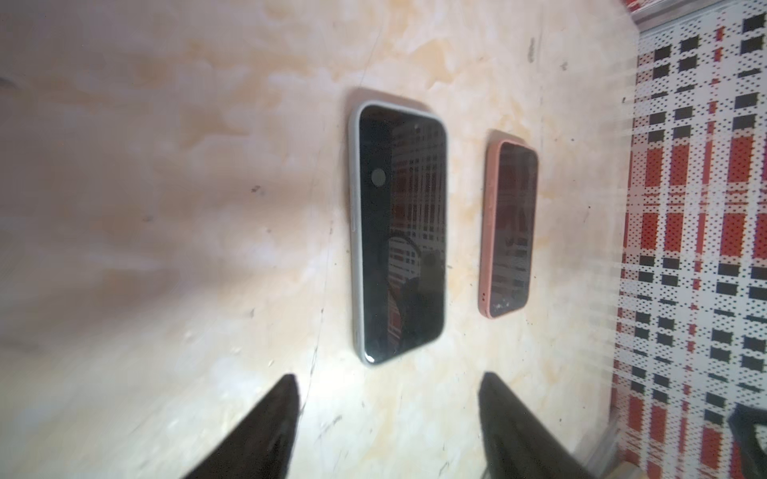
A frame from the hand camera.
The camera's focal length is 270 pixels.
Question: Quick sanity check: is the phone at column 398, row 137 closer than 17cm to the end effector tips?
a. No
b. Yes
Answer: b. Yes

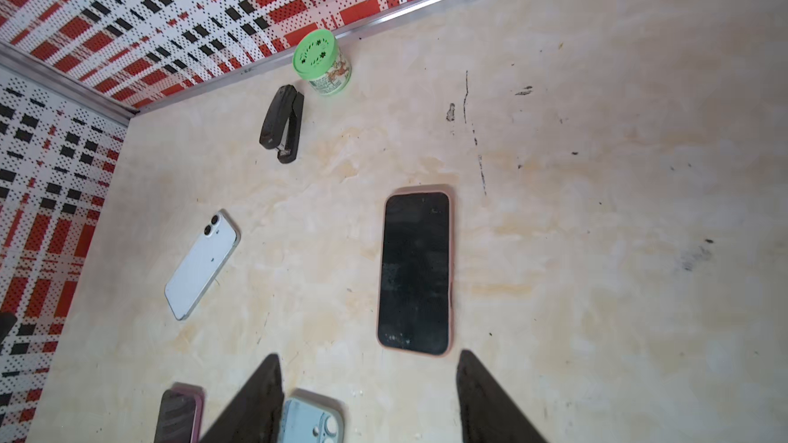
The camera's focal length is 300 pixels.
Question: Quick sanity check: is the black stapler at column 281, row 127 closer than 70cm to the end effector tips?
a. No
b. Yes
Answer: b. Yes

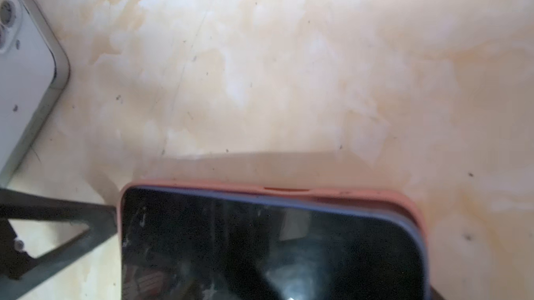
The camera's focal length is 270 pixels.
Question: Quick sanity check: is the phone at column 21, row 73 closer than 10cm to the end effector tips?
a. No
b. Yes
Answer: a. No

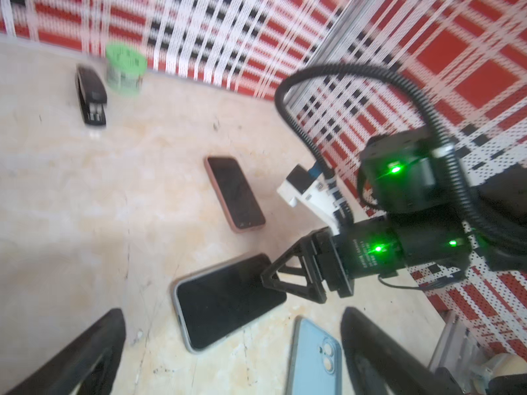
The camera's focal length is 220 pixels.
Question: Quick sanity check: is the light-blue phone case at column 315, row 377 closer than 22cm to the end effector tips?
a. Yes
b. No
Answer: b. No

